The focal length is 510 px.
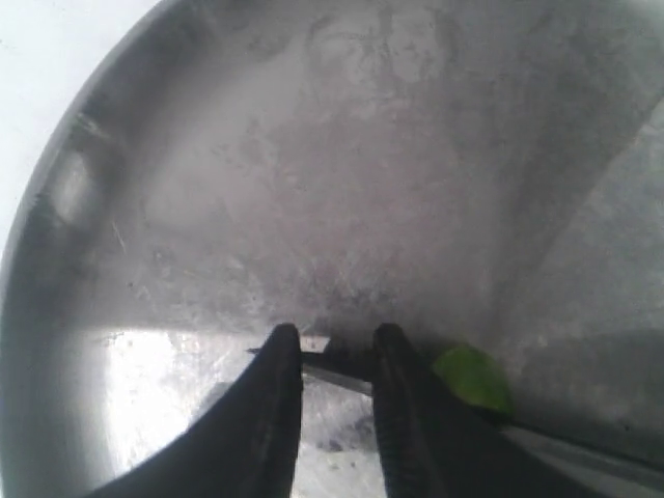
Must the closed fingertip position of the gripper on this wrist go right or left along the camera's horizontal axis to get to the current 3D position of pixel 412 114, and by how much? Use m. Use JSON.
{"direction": "right", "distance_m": 0.021}

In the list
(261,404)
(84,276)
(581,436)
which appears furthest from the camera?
(84,276)

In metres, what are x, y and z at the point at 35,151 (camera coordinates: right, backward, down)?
(-0.087, -0.152, -0.022)

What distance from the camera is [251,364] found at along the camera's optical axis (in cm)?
9.6

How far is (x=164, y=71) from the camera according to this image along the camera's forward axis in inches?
5.82

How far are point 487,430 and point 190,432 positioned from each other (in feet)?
0.142

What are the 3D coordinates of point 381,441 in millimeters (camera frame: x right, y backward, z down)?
(11, -113, 48)

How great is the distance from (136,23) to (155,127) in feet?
0.104

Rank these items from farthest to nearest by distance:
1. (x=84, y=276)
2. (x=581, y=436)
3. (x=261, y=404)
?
(x=84, y=276), (x=581, y=436), (x=261, y=404)

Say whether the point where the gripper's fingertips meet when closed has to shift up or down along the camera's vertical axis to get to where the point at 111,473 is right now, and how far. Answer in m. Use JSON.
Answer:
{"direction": "down", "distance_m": 0.031}

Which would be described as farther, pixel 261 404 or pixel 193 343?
pixel 193 343

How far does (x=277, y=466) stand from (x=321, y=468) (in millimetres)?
37

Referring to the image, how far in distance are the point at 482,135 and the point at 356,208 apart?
0.040m

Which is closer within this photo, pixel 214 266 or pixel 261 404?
pixel 261 404

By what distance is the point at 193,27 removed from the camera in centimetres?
14.8

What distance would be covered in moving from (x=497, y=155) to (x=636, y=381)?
6.5 cm

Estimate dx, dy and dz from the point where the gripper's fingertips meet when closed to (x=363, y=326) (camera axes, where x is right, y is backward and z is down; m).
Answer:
(0.007, -0.013, -0.006)

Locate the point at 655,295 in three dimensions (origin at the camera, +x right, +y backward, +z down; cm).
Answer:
(8.0, -12.7, 1.7)

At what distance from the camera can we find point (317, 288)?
0.136 meters

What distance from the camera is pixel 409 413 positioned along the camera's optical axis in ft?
0.286

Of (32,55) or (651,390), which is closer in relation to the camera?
(651,390)

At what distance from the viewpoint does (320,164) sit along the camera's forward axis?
0.466 feet

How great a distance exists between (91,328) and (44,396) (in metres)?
0.020

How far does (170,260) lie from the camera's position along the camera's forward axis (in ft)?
0.464

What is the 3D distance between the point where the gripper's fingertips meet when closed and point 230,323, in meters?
0.034

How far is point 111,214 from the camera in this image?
0.146 m

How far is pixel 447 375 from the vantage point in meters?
0.124
